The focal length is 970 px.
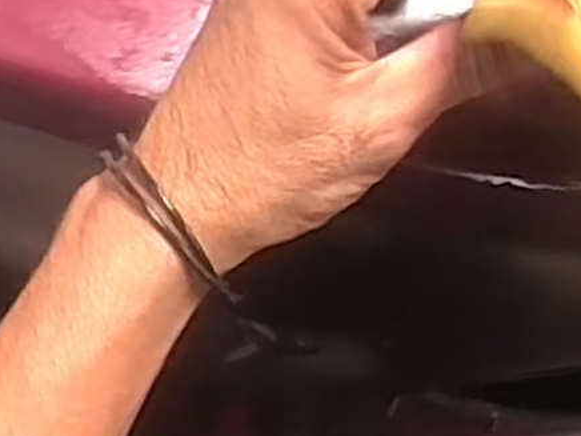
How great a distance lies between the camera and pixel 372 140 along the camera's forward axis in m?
0.285

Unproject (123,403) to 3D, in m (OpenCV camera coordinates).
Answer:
(-0.052, 0.057, 0.299)

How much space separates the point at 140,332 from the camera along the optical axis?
288 mm

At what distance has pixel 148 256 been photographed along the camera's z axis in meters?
0.283

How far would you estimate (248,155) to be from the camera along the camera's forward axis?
280 millimetres

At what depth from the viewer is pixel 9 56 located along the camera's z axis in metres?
0.366

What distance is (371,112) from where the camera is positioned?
284 millimetres

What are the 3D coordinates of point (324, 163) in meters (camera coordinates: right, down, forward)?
(0.010, -0.016, 0.284)

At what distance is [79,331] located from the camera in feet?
0.920

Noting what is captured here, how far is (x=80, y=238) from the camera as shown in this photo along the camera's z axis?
293 millimetres

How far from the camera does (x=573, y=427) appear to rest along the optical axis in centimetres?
65.0
